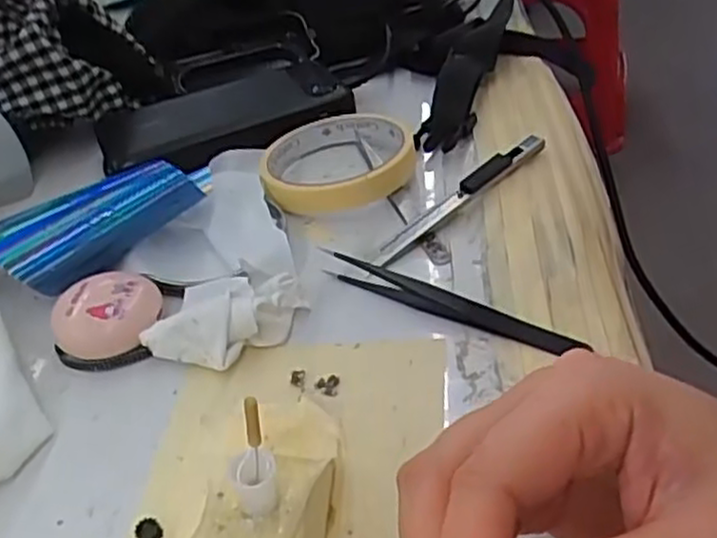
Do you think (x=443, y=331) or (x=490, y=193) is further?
(x=490, y=193)

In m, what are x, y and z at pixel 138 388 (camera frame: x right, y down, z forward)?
(-0.094, 0.051, 0.320)

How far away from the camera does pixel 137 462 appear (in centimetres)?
28.9

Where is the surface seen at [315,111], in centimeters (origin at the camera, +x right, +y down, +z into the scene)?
(-2.7, -9.7, 45.8)

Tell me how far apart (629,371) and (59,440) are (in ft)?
0.735

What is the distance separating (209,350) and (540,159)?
0.695ft

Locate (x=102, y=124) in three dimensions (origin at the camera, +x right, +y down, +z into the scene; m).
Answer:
(-0.161, -0.091, 0.470)

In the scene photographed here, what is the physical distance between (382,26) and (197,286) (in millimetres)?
275

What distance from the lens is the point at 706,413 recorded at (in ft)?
0.624

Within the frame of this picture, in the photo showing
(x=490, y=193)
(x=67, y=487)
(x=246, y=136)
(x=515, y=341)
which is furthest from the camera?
(x=246, y=136)

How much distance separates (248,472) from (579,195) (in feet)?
0.830

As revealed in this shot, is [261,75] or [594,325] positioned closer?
[594,325]

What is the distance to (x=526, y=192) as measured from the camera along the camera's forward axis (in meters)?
0.392

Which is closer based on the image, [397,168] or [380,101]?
[397,168]

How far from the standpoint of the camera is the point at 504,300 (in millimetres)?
333

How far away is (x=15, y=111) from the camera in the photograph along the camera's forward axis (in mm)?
451

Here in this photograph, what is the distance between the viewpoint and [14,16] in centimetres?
47.9

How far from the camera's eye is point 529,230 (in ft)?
1.205

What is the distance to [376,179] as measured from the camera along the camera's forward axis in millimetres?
393

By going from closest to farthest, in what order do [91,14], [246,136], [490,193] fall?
[490,193], [246,136], [91,14]

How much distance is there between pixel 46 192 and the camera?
46.6 centimetres

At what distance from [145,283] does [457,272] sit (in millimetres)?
147

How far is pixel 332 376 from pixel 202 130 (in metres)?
0.207
